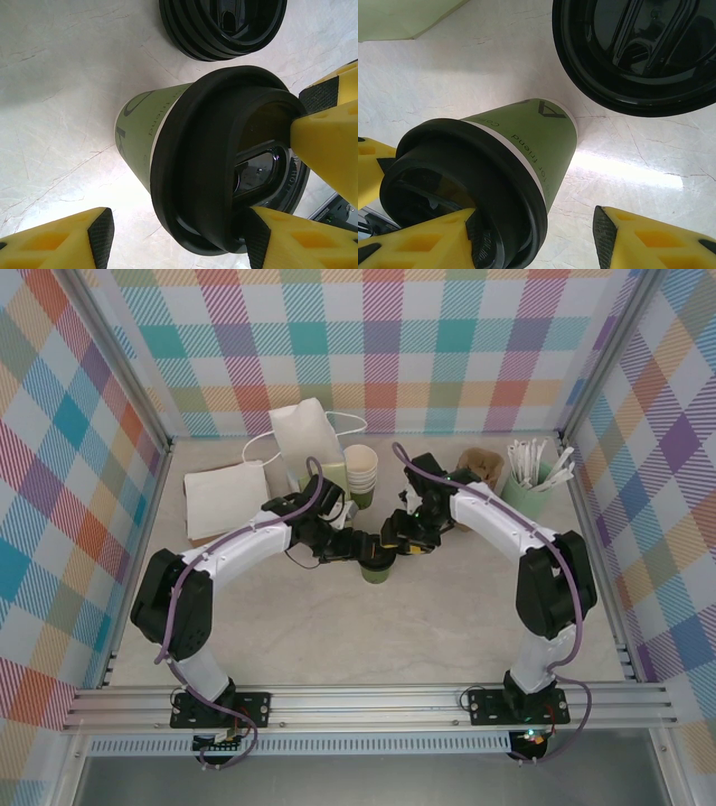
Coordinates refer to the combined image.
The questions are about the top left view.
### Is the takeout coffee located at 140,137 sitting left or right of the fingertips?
Left

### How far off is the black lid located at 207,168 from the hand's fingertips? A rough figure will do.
About 3 centimeters

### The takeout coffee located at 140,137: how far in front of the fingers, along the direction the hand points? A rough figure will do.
About 3 centimeters

